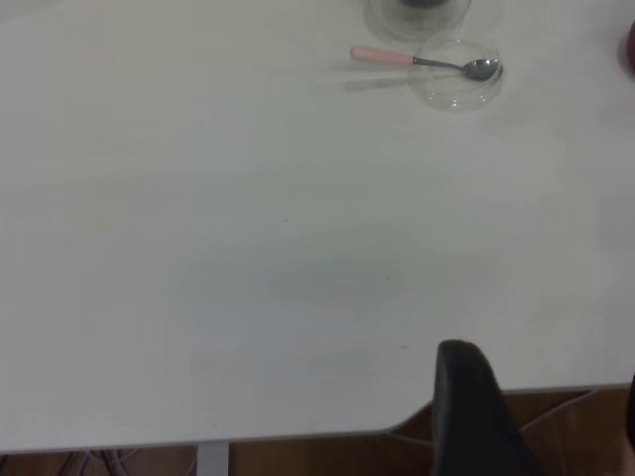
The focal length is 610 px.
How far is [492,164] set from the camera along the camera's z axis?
1.790 ft

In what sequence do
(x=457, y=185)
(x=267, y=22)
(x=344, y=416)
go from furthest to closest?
(x=267, y=22) > (x=457, y=185) > (x=344, y=416)

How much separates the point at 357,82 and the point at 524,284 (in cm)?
24.9

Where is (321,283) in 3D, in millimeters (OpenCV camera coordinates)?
(-2, 31, 499)

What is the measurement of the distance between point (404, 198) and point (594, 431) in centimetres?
82.7

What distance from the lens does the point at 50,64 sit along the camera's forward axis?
0.607 meters

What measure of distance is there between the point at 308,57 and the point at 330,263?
0.226 metres

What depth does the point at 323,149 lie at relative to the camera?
1.829ft

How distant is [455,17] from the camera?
24.35 inches

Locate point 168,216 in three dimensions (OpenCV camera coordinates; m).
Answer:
(-0.136, -0.025, 0.530)

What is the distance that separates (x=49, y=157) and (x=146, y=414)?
0.851ft

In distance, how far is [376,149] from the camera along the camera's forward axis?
0.556 meters

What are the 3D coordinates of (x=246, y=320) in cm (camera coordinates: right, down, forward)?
(-6.2, 6.1, 48.7)

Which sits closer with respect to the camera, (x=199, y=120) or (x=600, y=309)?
(x=600, y=309)

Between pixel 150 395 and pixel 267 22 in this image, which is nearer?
pixel 150 395

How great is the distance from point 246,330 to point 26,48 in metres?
0.383

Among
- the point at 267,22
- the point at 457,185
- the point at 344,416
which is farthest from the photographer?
the point at 267,22

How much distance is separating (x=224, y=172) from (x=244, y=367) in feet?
0.595

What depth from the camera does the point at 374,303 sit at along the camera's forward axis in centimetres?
49.0

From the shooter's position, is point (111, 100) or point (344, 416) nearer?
point (344, 416)

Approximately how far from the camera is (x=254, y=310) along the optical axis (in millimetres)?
490

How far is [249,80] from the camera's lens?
59.4 centimetres

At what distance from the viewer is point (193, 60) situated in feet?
1.988
